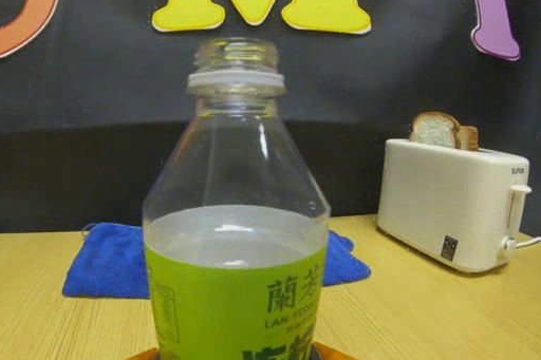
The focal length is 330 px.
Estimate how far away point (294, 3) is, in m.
0.406
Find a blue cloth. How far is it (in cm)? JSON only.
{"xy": [107, 275], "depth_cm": 33.2}
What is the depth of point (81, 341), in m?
0.227
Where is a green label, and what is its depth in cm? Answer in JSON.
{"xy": [234, 315], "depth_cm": 8.5}
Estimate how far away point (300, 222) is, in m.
0.090
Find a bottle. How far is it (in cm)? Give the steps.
Position in the image: (234, 206)
Edges: (145, 251), (324, 251)
Span in the image = 324 - 145 = 179 px
Physical span ≈ 5.2 cm
Distance from the camera = focal length * physical span / span in the image = 330 * 5.2 / 179 = 9.6 cm
